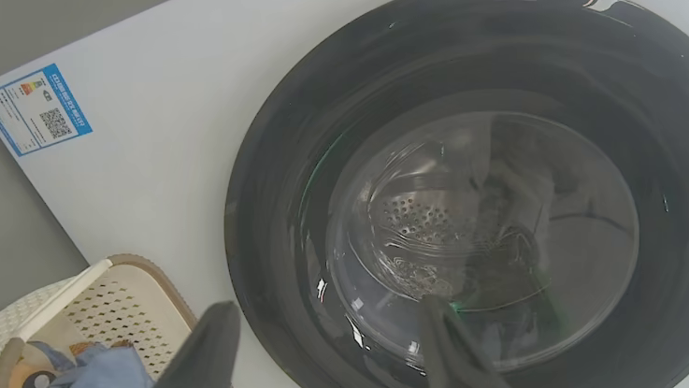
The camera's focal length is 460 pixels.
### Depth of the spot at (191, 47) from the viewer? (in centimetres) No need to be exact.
42 centimetres

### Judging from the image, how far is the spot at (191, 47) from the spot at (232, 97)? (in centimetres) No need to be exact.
5 centimetres

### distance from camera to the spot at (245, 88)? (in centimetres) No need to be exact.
43 centimetres

